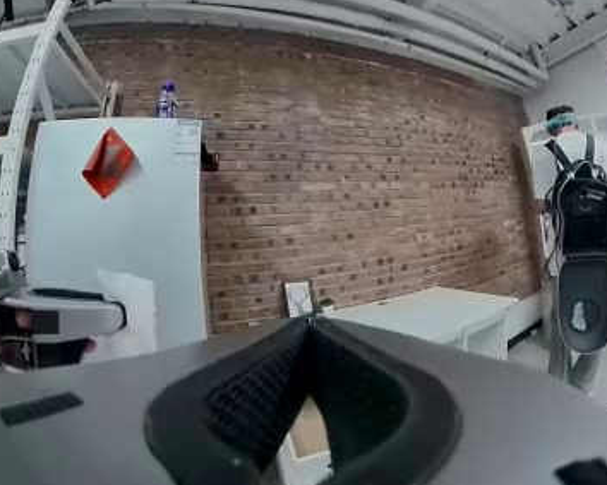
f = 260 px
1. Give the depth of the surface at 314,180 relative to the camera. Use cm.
Maybe 133.3 centimeters.
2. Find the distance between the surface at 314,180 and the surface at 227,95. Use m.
Around 0.657 meters.
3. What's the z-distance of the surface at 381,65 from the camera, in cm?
I'd estimate 147.5 centimeters.
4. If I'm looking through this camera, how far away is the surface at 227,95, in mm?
It's about 1190 millimeters away.
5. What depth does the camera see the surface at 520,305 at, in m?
I'd say 1.854 meters.
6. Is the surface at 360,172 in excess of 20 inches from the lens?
Yep.
